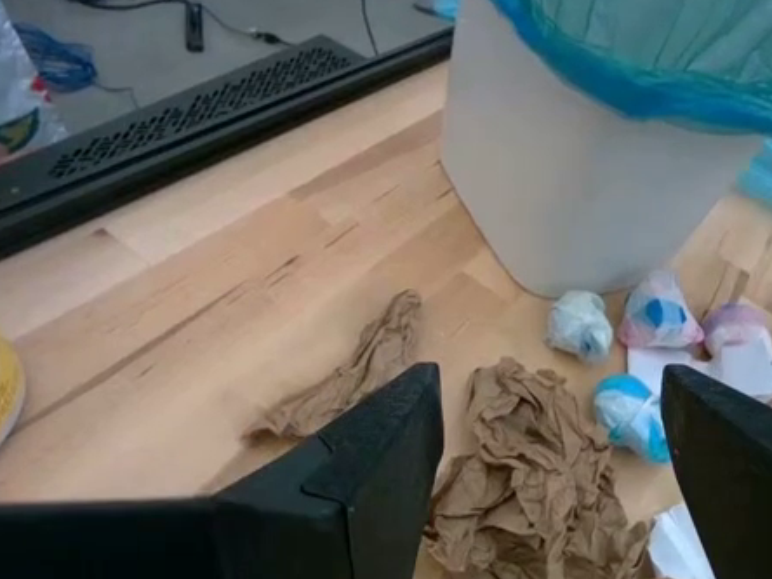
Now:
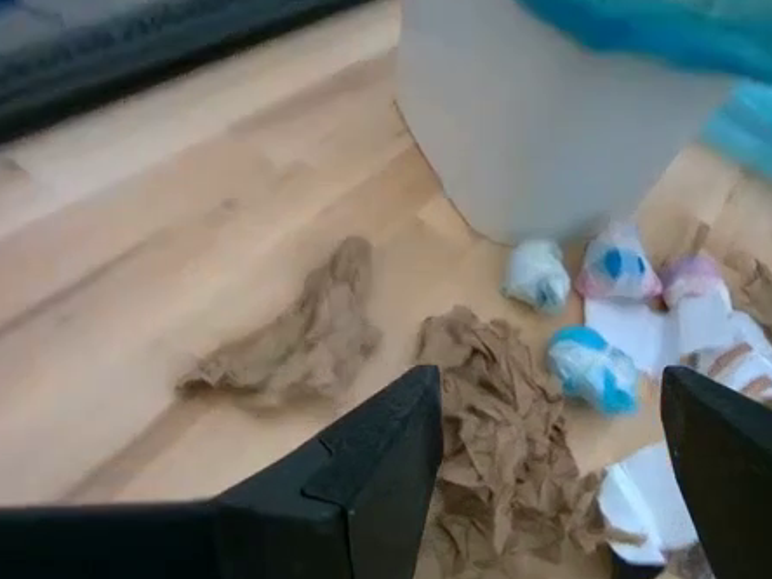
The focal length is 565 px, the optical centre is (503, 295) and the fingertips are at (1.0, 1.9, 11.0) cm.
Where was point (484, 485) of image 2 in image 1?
[535, 533]
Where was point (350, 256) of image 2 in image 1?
[402, 309]
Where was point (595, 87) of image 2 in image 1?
[631, 150]
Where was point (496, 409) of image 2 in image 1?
[545, 457]
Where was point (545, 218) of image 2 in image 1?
[584, 270]
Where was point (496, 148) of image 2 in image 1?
[538, 206]
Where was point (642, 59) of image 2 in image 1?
[674, 125]
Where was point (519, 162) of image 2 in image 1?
[560, 219]
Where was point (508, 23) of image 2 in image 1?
[549, 95]
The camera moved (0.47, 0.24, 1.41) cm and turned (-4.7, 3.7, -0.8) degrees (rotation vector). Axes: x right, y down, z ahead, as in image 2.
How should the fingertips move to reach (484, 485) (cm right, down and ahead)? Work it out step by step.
Same point in image 1: (535, 533)
Lens distortion: small
Without the rotation = (535, 533) rotated by (4.7, -3.7, 0.8) degrees = (495, 480)
Disparity in x = 495 - 484 = 11 px
Pixels from centre = 495 - 503 = -8 px
Depth = (focal length * move right - pixels from centre * move ahead) / disparity = (565 * 0.47 - (-8) * 1.41) / 11 = (265.55 - (-11.28)) / 11 = 276.83 / 11 = 25.2 cm
Right of the camera = (x - centre x) * depth / focal length = (484 - 503) * 25.2 / 565 = -0.8 cm
Down from the camera = (y - centre y) * depth / focal length = (485 - 295) * 25.2 / 565 = 8.5 cm
From the fingertips = (right, down, depth) - fingertips = (-0.8, 8.5, 25.2) - (1.0, 1.9, 11.0) = (-1.8, 6.6, 14.2) cm
Would closing now pinch that exact spot? no
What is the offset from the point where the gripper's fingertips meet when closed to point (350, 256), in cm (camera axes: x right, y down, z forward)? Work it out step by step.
Same point in image 1: (402, 309)
Lens distortion: small
Without the rotation = (402, 309) rotated by (4.7, -3.7, 0.8) degrees = (364, 261)
Disparity in x = 364 - 350 = 14 px
Pixels from centre = 364 - 503 = -139 px
Depth = (focal length * move right - pixels from centre * move ahead) / disparity = (565 * 0.47 - (-139) * 1.41) / 14 = (265.55 - (-195.99)) / 14 = 461.54 / 14 = 33.0 cm
Right of the camera = (x - centre x) * depth / focal length = (350 - 503) * 33.0 / 565 = -8.9 cm
Down from the camera = (y - centre y) * depth / focal length = (256 - 295) * 33.0 / 565 = -2.3 cm
From the fingertips = (right, down, depth) - fingertips = (-8.9, -2.3, 33.0) - (1.0, 1.9, 11.0) = (-9.9, -4.2, 22.0) cm
Would closing now pinch that exact spot? no
